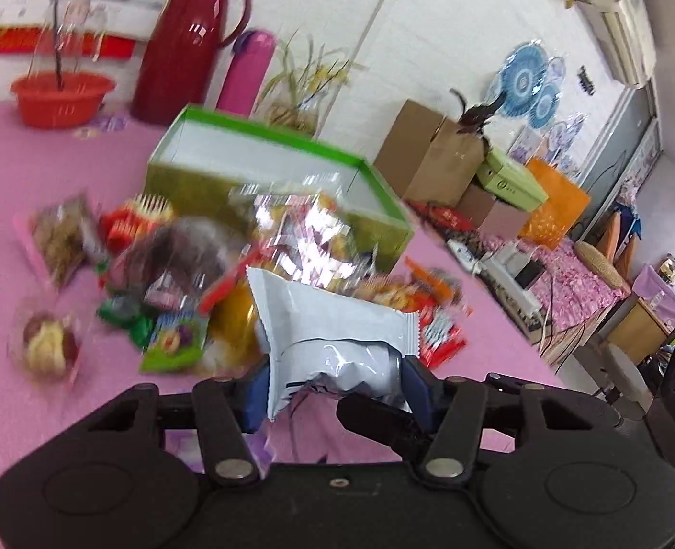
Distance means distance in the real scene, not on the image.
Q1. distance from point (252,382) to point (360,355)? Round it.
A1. 5 cm

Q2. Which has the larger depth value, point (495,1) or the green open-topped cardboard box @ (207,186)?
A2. point (495,1)

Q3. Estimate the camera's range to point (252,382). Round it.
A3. 11 cm

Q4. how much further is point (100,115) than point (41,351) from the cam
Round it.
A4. 31 cm

